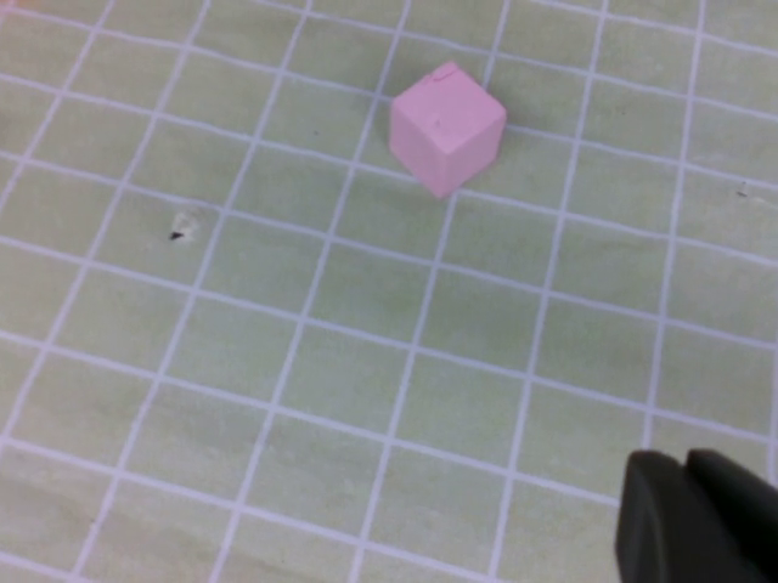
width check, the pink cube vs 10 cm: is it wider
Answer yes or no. No
